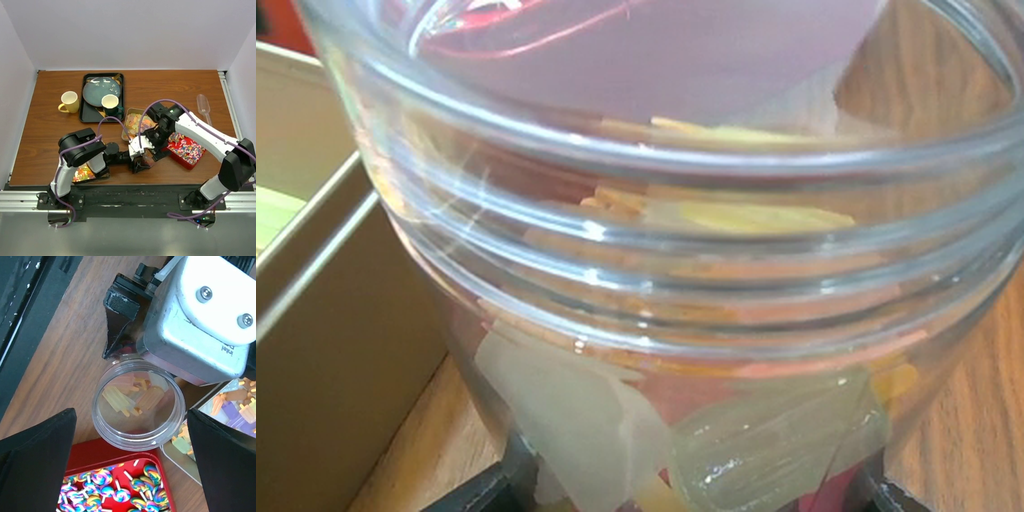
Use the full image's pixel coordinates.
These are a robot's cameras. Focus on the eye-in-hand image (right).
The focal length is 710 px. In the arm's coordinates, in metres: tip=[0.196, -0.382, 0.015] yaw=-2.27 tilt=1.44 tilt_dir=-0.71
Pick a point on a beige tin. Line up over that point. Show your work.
Beige tin: at (269, 462)
Where the gripper would land: (691, 492)
Offset right in the picture ≈ -0.073 m
Offset up in the picture ≈ -0.010 m (measured parallel to the ground, though from here the point appears above the landing spot)
Picture right, in the arm's axes = (cos(yaw), sin(yaw)) = (cos(-2.27), sin(-2.27)) = (-0.644, -0.765)
Picture up, in the arm's axes = (-sin(yaw), cos(yaw)) = (0.765, -0.644)
Move = offset right × picture right + offset up × picture up = -0.073 × (-0.644, -0.765) + (-0.010) × (0.765, -0.644) = (0.039, 0.062) m
Target = tip + move = (0.196, -0.382) + (0.039, 0.062) = (0.235, -0.320) m
Length of the move = √(0.039² + 0.062²) = 0.073 m
Already lined up (within 0.02 m)? 0.073 ≥ 0.02, so no
